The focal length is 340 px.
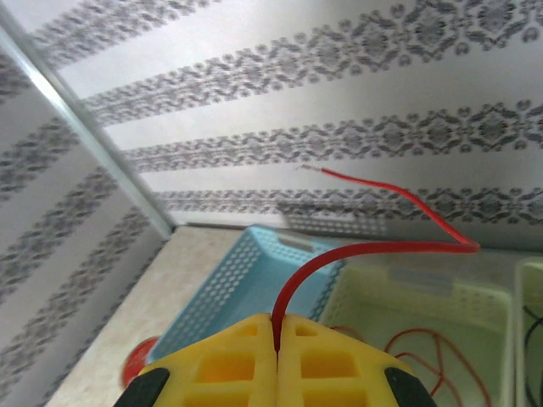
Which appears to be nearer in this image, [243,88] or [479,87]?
[479,87]

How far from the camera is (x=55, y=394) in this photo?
0.637m

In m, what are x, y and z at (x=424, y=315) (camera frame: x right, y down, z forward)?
(0.215, 0.152, 0.467)

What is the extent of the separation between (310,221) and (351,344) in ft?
2.015

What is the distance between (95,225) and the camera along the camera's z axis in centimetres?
77.5

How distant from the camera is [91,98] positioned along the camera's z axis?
68.6 cm

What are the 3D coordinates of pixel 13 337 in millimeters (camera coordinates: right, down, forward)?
(-502, 255, 643)

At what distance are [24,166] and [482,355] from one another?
2.726 feet

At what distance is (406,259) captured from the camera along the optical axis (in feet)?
1.835

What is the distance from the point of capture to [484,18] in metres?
0.334

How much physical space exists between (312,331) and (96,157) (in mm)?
819

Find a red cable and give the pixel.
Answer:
(381, 247)

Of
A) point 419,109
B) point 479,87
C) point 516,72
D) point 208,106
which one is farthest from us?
point 208,106

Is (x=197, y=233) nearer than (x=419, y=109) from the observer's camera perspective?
No

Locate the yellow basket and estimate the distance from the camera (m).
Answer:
(424, 283), 0.432 m

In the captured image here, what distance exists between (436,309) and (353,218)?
22.3 cm

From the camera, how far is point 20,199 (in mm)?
648

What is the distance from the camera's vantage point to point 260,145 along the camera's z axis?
591mm

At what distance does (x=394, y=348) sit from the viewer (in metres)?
0.460
